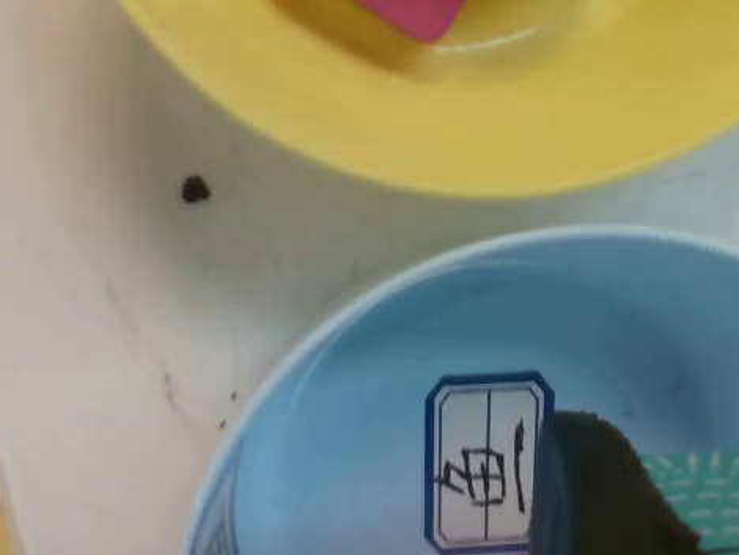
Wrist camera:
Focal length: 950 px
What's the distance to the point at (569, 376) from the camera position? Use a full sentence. The point at (569, 376) has a depth from the camera of 0.187 metres.
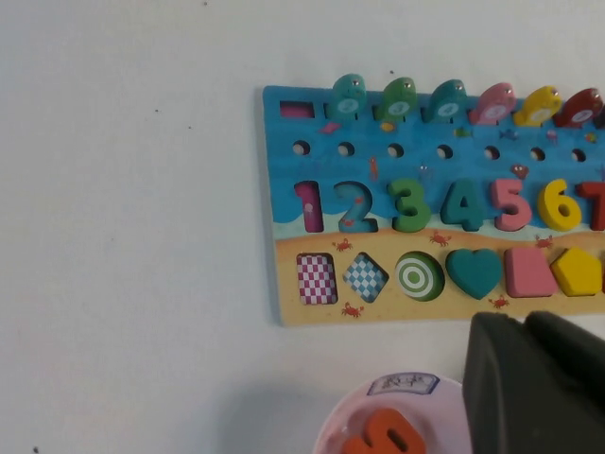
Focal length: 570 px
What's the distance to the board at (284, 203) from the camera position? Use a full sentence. The board at (284, 203) has a depth from the camera of 0.383 metres.
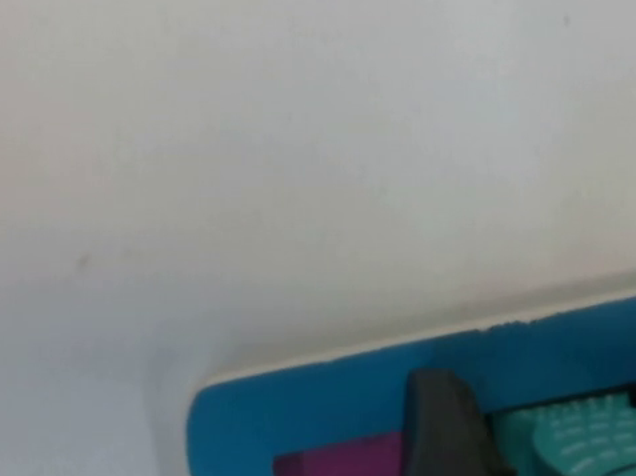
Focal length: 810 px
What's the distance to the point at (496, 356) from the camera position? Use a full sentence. The point at (496, 356) has a depth from the camera of 0.126 metres.
